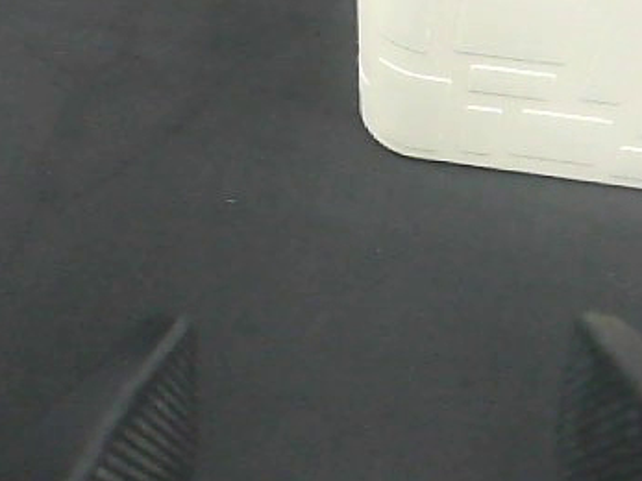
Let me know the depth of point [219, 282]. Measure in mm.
I'd say 415 millimeters.
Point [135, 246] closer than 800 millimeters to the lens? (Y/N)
Y
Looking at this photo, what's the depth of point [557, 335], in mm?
Point [557, 335] sits about 401 millimeters away.
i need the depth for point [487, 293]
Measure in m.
Roughly 0.412 meters.
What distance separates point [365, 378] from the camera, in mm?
It's roughly 390 millimeters from the lens.
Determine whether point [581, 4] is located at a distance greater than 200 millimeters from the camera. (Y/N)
Y
